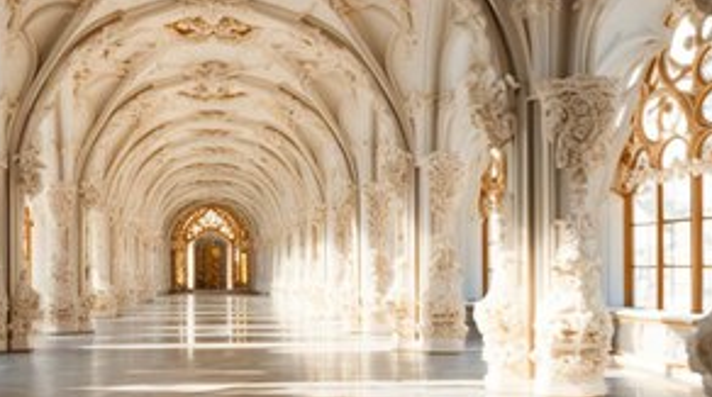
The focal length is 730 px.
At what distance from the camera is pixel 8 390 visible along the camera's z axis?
25.8 ft

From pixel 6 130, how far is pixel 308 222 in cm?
1785

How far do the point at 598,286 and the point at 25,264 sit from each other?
1058 centimetres

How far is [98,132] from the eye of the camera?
19.3 meters

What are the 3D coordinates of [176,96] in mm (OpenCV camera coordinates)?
(-5772, -3278, 22805)

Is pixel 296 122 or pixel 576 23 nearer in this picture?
pixel 576 23

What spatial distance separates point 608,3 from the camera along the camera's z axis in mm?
9015

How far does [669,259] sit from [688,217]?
0.75 m

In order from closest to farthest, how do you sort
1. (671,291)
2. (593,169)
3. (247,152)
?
(593,169)
(671,291)
(247,152)

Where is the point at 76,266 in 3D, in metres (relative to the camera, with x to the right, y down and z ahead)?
(-7.20, 1.75, 17.73)

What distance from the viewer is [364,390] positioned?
852 cm

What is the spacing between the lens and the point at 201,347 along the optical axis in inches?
521

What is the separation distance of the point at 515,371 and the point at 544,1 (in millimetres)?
4206

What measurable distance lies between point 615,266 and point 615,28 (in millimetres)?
4117

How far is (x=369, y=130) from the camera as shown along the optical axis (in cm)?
1913

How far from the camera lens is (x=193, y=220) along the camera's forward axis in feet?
196

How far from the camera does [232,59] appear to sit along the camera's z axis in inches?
775

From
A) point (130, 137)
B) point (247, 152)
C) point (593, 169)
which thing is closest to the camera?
point (593, 169)

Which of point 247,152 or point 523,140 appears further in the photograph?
point 247,152

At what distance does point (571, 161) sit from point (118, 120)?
15.5 m

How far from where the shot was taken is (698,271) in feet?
38.3

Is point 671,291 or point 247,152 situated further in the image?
point 247,152

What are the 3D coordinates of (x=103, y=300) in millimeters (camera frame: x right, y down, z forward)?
(-8416, 3402, 22999)
